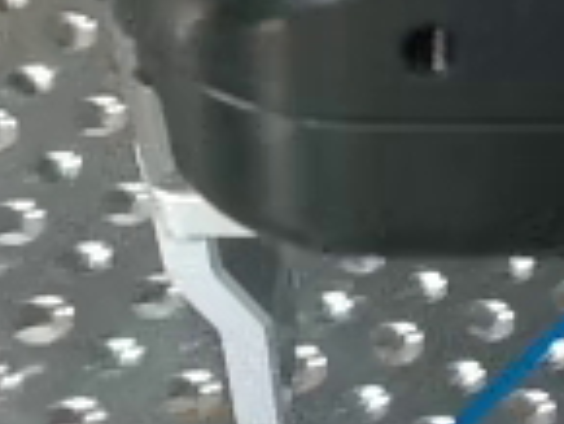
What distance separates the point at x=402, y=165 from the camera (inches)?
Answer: 3.4 inches.
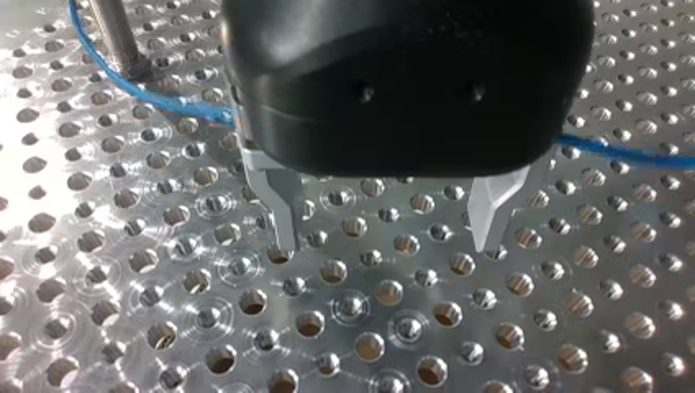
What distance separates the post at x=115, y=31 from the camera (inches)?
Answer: 7.9 inches.
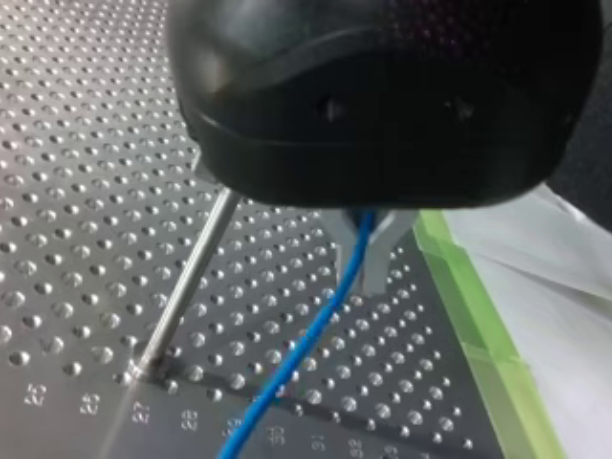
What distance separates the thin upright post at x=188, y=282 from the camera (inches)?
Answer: 8.9 inches.
